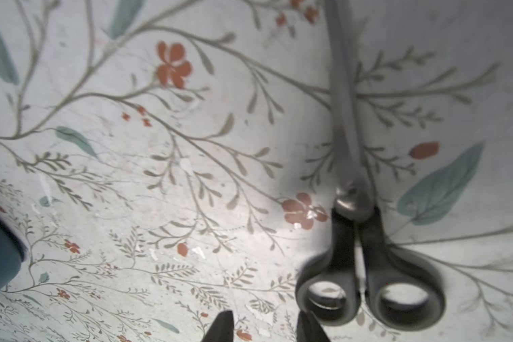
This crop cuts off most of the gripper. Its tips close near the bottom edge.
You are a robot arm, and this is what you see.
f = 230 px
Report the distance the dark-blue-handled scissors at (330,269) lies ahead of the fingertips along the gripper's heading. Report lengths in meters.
Looking down the gripper's axis, the fingertips are behind the dark-blue-handled scissors at (330,269) by 0.017 meters.
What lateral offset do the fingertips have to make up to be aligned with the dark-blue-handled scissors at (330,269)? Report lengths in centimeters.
The left/right gap between the gripper fingers and the dark-blue-handled scissors at (330,269) measures 2.8 centimeters to the right.
